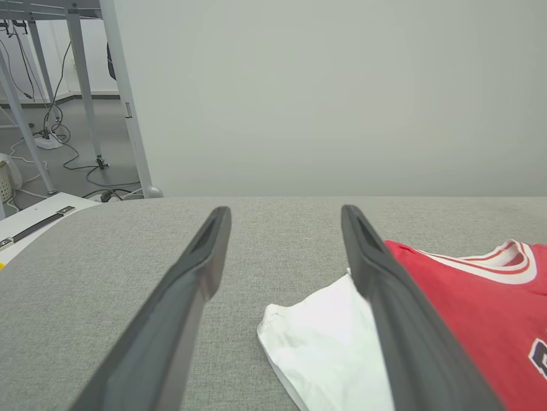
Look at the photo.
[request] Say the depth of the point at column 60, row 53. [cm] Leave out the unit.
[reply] 200.3
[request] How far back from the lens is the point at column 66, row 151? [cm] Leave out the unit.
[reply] 143.7
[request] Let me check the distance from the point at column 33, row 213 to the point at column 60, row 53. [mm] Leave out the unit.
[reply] 2026
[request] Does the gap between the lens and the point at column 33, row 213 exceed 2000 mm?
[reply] No
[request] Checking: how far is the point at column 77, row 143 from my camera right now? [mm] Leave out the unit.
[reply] 1527
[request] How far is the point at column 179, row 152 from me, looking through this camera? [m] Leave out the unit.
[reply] 0.624
